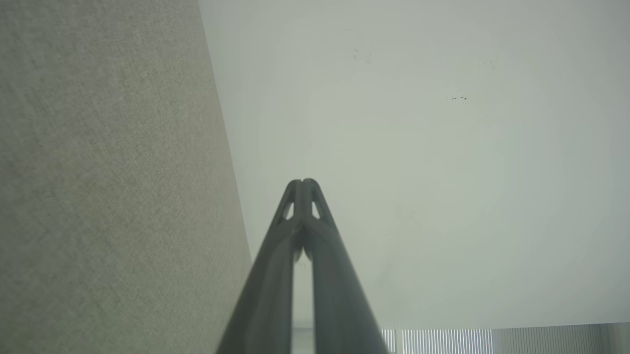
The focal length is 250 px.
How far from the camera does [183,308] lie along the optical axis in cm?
26.4

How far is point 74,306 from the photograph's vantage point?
14.2cm

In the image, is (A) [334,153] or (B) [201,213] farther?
(A) [334,153]

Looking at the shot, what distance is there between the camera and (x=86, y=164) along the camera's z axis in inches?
5.81

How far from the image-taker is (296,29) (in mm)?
489

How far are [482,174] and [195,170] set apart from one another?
65.6 centimetres

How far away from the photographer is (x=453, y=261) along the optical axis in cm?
77.1

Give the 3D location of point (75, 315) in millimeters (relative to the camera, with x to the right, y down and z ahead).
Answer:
(-146, 85, 143)

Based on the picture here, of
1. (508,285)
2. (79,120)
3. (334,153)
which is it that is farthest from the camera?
(508,285)

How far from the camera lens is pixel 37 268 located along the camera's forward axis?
12.0cm

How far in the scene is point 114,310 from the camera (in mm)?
173

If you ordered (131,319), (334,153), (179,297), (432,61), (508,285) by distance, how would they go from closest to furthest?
(131,319) → (179,297) → (432,61) → (334,153) → (508,285)

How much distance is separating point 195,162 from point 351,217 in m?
0.50

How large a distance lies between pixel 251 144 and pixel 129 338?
0.50 m

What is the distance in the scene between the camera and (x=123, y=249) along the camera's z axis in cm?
17.9

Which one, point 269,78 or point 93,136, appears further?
point 269,78

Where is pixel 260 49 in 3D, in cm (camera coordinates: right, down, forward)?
(-11.7, -27.2, 51.1)

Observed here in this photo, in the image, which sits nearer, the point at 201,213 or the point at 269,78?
the point at 201,213

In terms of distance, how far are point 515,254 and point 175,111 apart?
94.6cm

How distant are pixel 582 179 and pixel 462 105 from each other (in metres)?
0.40

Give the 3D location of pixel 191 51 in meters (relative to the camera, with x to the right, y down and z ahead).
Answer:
(-0.150, -0.153, 0.288)

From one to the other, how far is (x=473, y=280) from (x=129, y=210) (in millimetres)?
951

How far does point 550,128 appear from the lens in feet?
1.82
